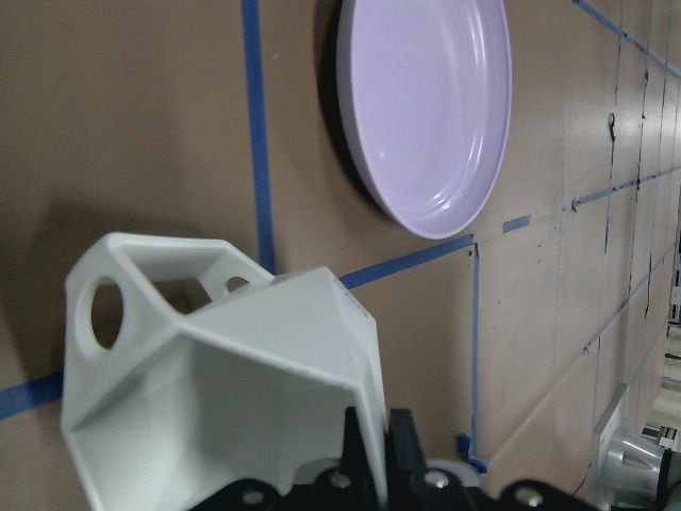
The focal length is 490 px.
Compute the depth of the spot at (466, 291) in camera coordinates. 42.3 cm
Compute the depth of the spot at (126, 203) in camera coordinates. 18.6 cm
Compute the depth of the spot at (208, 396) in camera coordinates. 17.5 cm
